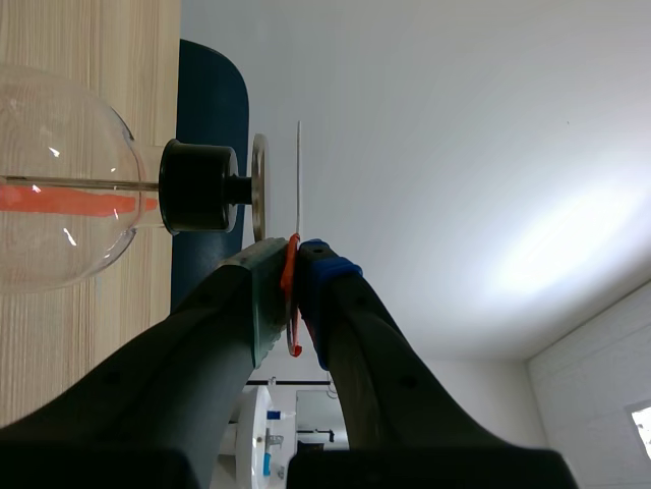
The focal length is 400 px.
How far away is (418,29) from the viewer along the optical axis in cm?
88.2

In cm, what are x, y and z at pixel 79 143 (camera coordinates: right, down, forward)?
(-9.4, -3.7, 14.6)

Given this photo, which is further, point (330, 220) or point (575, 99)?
point (330, 220)

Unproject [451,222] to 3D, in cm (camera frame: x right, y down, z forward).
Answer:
(42.7, -7.0, 142.5)

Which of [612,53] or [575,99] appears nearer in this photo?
[612,53]

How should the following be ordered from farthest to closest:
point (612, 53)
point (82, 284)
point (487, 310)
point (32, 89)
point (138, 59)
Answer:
point (487, 310) → point (612, 53) → point (138, 59) → point (82, 284) → point (32, 89)

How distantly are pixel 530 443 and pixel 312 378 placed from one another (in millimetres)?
1344

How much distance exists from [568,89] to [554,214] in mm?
514

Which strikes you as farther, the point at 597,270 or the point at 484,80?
the point at 597,270

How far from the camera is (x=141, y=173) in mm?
150

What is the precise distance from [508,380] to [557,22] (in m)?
2.22

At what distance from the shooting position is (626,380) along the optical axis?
1816mm

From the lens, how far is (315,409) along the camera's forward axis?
2720 mm

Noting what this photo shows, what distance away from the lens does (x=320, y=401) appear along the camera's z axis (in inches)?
103.84

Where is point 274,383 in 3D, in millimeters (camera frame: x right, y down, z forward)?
(-261, 640, 1800)

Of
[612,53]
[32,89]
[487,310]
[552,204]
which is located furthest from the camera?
[487,310]

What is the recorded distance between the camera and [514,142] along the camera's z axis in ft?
3.73

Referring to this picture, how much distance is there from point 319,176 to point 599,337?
1.72 metres

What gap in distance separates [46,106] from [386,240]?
140.4 centimetres

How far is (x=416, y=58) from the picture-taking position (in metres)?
0.94

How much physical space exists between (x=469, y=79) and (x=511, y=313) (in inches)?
54.96

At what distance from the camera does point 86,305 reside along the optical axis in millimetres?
316

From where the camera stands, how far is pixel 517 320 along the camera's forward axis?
2073 mm
